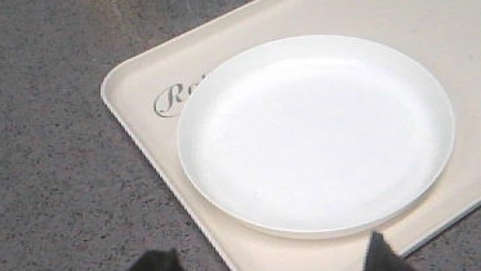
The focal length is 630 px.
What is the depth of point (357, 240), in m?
0.376
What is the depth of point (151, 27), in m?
0.549
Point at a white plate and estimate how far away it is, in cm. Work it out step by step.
Position in the image: (314, 134)
Edges: (178, 136), (453, 136)
Span in the image = 453 - 178 = 275 px
True span ~ 18.0 cm
Depth = focal length * true span / span in the image = 630 * 18.0 / 275 = 41.2 cm
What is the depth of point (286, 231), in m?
0.370
